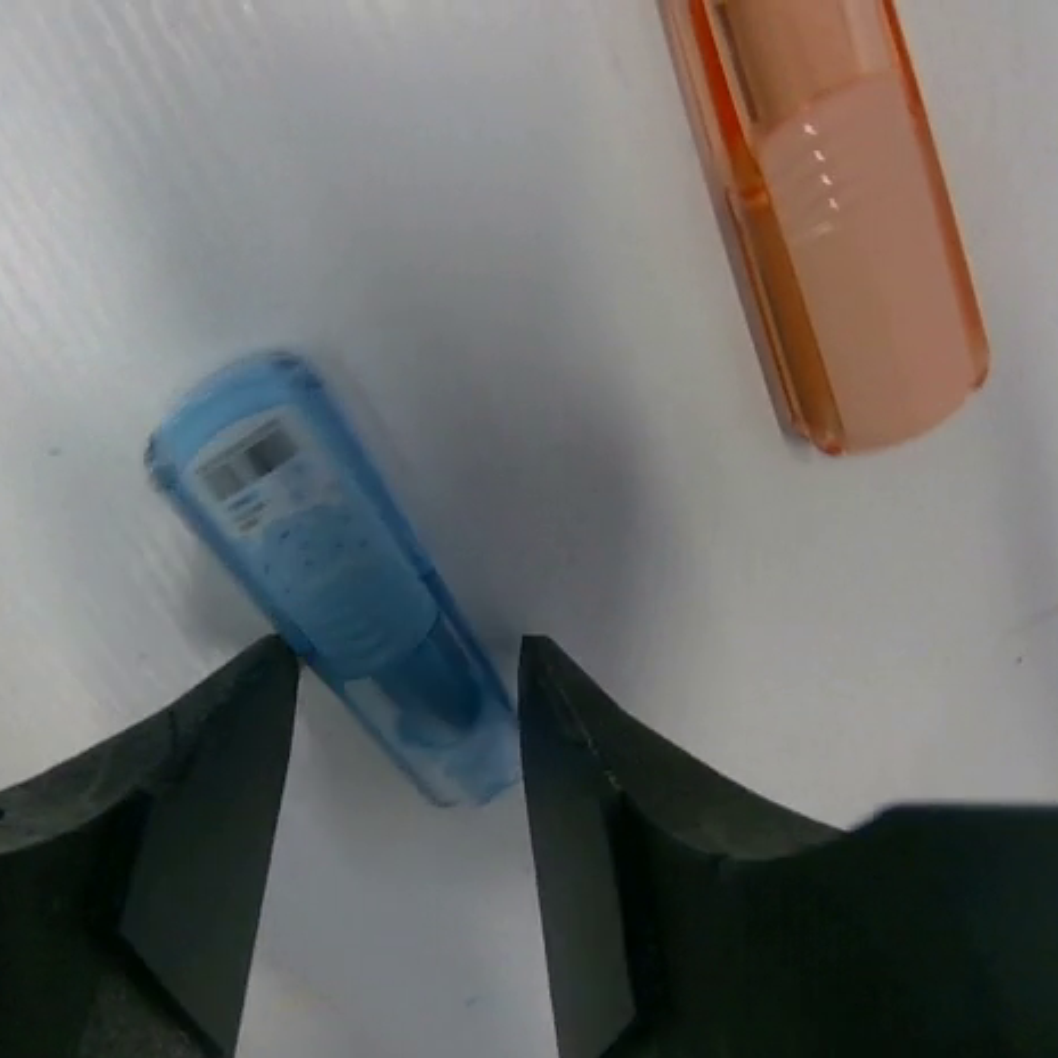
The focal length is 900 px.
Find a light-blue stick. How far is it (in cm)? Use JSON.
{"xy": [327, 571], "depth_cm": 12.8}
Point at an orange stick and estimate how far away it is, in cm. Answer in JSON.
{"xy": [828, 217], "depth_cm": 11.3}
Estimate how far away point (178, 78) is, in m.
0.111
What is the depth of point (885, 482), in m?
0.143
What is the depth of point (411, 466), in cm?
13.7
